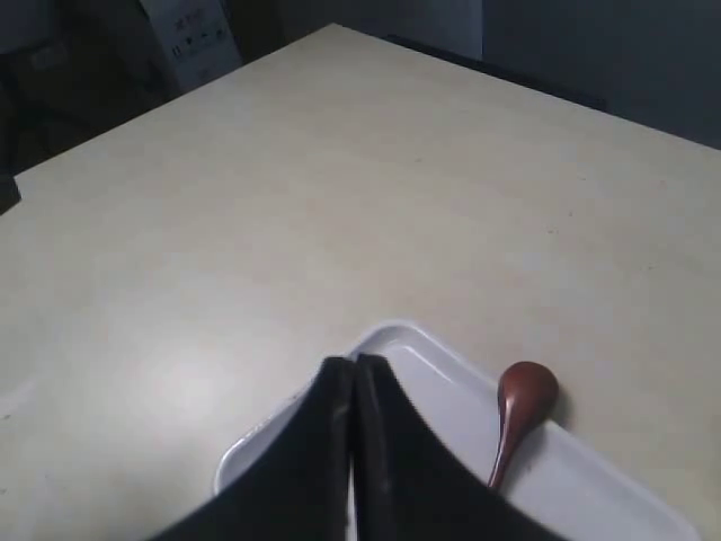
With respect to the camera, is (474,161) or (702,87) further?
(702,87)

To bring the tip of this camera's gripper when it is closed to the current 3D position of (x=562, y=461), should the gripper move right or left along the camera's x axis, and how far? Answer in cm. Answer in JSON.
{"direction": "right", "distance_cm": 13.3}

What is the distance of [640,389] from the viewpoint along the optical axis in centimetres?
39.2

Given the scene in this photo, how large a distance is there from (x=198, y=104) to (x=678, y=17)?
0.747 metres

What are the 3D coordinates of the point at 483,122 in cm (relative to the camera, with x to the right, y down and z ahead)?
(15.3, -15.4, 68.5)

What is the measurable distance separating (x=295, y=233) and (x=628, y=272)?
12.46 inches

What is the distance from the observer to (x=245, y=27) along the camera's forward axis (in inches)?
73.11

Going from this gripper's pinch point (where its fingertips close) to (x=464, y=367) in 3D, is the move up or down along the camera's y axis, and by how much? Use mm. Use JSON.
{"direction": "down", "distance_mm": 58}

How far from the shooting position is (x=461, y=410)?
402mm

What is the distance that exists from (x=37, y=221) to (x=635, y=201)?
0.676 metres

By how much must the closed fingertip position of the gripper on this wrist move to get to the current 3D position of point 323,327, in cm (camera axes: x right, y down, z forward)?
(-3.0, 3.8, 36.2)

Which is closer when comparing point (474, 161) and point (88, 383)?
point (88, 383)

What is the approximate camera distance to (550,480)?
359 millimetres

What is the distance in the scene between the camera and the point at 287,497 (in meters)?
0.067

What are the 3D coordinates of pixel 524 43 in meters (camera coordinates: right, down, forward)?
(0.332, -0.410, 1.125)

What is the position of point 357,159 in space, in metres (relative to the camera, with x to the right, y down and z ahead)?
(-0.002, -0.106, 0.670)

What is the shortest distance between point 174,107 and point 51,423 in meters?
0.543

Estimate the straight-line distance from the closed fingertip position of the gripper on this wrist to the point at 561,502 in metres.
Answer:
0.290

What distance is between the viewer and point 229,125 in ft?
2.597

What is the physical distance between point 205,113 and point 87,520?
1.937ft

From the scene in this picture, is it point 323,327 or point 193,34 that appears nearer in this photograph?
point 323,327

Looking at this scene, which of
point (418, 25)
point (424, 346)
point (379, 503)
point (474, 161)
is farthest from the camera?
point (418, 25)

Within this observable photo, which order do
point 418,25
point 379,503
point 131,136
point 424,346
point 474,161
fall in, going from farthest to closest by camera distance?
point 418,25 → point 131,136 → point 474,161 → point 424,346 → point 379,503

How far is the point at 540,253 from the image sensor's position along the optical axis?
505 millimetres

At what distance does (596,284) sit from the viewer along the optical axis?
1.537 feet

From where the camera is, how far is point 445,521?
0.204 feet

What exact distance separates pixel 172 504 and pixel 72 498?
79 mm
